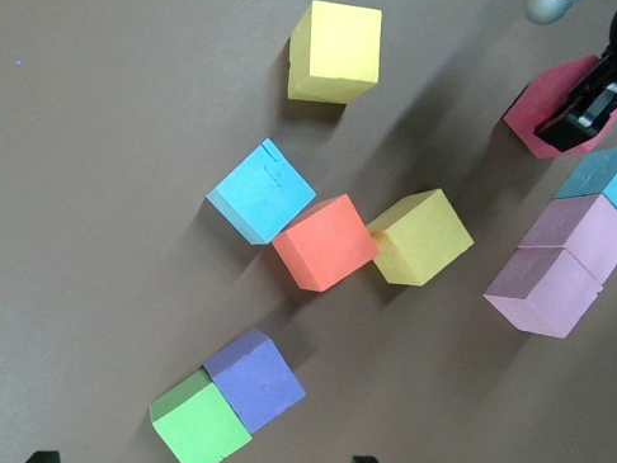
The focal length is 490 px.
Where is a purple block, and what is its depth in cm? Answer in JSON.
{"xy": [249, 369], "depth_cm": 40.4}
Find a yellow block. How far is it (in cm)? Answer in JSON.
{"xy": [337, 37], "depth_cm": 39.4}
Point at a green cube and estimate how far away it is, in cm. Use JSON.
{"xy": [192, 416], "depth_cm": 39.8}
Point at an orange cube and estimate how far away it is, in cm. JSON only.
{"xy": [325, 245], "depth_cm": 40.9}
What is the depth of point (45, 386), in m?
0.433
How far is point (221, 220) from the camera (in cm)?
45.1
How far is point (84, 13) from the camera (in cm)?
41.5
